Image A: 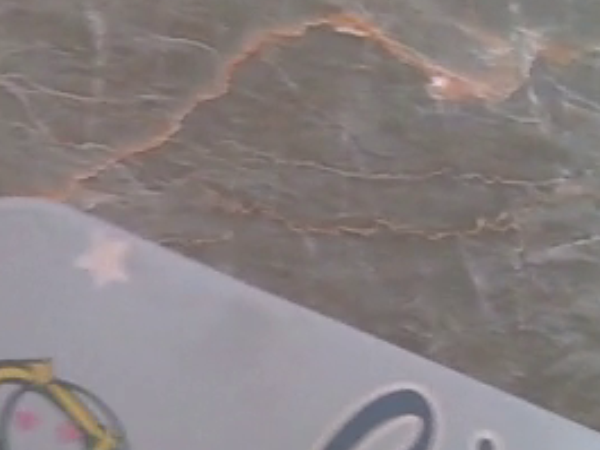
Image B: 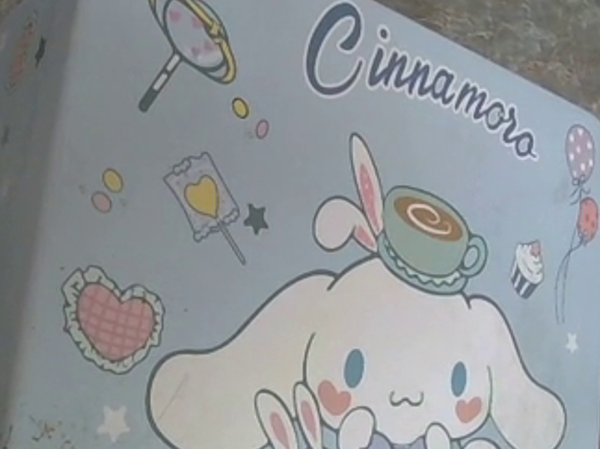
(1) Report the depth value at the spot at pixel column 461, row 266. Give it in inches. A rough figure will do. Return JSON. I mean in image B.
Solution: {"estimate_in": 7}
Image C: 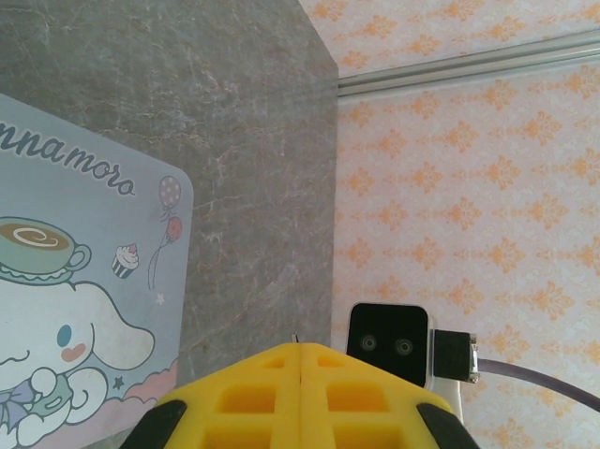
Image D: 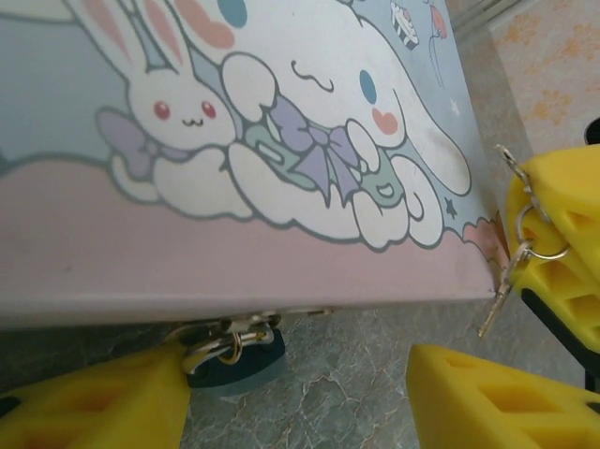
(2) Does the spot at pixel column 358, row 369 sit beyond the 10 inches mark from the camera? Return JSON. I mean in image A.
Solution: {"estimate": false}
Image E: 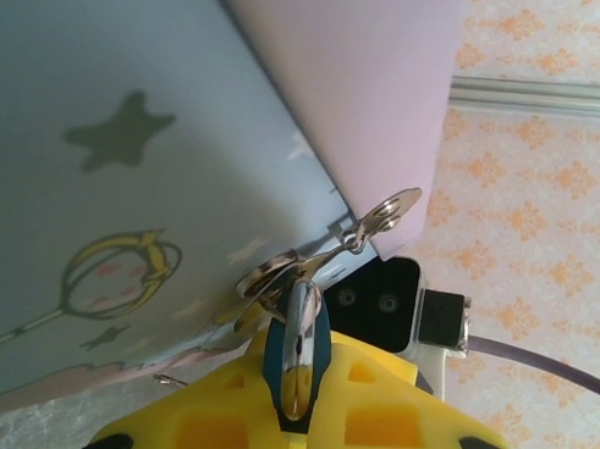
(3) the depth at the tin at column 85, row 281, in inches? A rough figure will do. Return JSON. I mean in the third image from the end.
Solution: {"estimate_in": 6}
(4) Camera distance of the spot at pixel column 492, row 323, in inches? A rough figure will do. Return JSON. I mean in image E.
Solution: {"estimate_in": 26}
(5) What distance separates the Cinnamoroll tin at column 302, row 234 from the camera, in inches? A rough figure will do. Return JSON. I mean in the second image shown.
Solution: {"estimate_in": 6}
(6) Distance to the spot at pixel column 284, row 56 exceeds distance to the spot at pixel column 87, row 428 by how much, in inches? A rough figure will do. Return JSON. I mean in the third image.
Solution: {"estimate_in": 14}
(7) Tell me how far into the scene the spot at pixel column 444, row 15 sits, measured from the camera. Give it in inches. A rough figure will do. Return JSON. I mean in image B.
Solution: {"estimate_in": 12}
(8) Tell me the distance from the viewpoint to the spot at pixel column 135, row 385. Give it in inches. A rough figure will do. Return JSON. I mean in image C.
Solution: {"estimate_in": 7}
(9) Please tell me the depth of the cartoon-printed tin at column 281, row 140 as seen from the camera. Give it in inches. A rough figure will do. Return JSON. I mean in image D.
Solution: {"estimate_in": 2}
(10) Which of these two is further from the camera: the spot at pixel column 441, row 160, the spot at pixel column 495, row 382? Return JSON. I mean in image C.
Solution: {"estimate": "spot at pixel column 441, row 160"}
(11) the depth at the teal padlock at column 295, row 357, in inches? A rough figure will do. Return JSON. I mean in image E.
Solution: {"estimate_in": 3}
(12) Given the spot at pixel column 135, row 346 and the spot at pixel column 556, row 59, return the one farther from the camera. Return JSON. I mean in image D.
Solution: {"estimate": "spot at pixel column 556, row 59"}
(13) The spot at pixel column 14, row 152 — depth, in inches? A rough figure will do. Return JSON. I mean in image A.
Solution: {"estimate_in": 7}
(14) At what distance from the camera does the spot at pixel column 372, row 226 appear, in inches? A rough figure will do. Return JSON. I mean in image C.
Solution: {"estimate_in": 28}
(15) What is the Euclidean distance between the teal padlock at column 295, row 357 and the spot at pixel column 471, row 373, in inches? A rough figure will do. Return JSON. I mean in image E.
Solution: {"estimate_in": 26}
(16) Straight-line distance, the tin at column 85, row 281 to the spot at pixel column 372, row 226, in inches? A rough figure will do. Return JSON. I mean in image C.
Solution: {"estimate_in": 24}
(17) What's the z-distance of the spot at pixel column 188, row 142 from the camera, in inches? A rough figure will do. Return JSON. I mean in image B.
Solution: {"estimate_in": 5}
